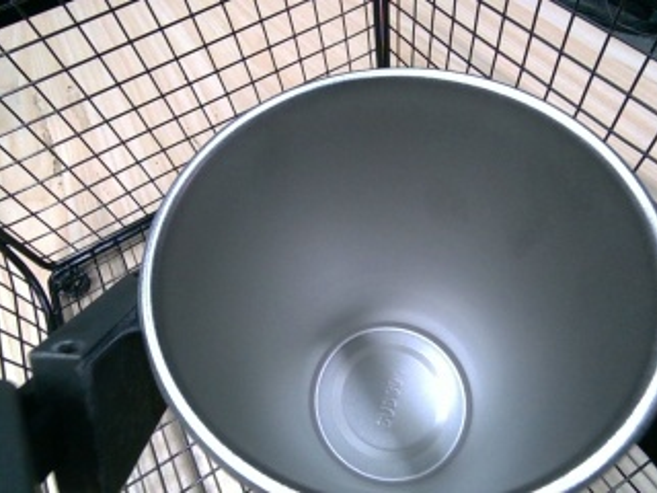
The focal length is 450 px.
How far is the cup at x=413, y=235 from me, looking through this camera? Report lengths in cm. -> 11.4cm
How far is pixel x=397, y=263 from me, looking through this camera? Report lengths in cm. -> 12.3cm
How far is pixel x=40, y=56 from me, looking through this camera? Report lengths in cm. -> 34.1cm
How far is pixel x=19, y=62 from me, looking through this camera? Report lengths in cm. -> 33.9cm
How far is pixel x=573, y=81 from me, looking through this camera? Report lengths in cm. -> 26.6cm
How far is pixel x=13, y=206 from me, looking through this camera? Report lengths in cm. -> 25.9cm
